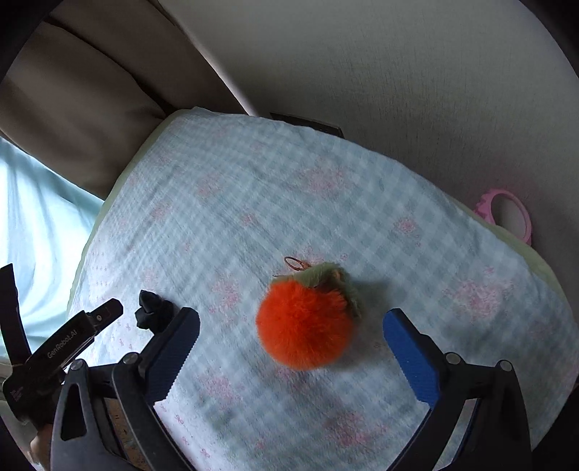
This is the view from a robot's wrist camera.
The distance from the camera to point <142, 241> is 13.4 inches.
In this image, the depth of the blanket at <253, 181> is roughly 10.6 inches.
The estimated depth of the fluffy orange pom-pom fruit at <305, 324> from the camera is 5.7 inches.
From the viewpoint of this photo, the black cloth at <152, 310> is 9.2 inches away.
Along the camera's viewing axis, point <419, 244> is 7.0 inches out.
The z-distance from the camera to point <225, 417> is 7.8 inches.
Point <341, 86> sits 13.2 inches from the camera.
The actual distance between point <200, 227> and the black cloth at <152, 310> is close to 5.1 inches.
